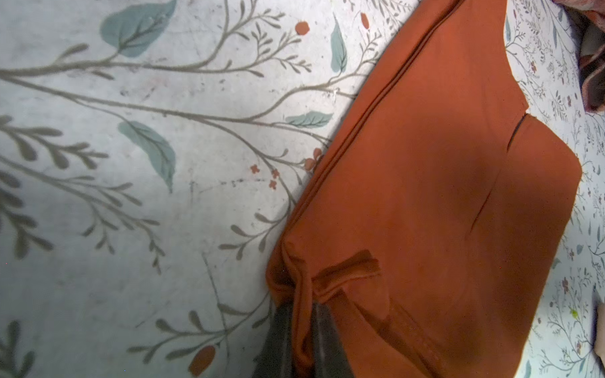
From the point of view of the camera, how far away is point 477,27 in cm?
19.1

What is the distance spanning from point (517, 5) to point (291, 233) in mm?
371

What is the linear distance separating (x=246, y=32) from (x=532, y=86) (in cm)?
34.2

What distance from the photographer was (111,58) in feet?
0.250

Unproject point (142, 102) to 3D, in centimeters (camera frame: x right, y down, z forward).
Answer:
(-5.8, -2.9, 8.0)

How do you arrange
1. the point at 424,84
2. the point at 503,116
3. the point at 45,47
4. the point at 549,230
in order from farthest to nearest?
the point at 549,230 → the point at 503,116 → the point at 424,84 → the point at 45,47

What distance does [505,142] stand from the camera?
0.209 meters

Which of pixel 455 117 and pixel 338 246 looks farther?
pixel 455 117

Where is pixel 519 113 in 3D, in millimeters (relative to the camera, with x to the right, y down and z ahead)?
(219, -71, 232)

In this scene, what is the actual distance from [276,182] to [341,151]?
0.131 feet

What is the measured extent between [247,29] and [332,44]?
0.158ft

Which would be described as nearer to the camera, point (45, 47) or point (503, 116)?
point (45, 47)

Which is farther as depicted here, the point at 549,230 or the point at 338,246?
the point at 549,230

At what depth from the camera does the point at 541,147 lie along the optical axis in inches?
9.57

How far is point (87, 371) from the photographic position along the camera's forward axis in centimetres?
6.8

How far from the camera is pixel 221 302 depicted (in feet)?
0.288

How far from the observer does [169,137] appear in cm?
8.3

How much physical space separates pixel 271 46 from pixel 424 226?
129 mm

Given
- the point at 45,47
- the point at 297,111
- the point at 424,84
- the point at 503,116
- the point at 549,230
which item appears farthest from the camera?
the point at 549,230

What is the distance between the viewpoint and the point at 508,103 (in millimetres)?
220

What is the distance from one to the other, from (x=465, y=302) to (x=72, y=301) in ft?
0.676

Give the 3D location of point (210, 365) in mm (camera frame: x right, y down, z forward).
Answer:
(-35, 63, 85)

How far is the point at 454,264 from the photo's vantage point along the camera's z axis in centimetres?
15.2
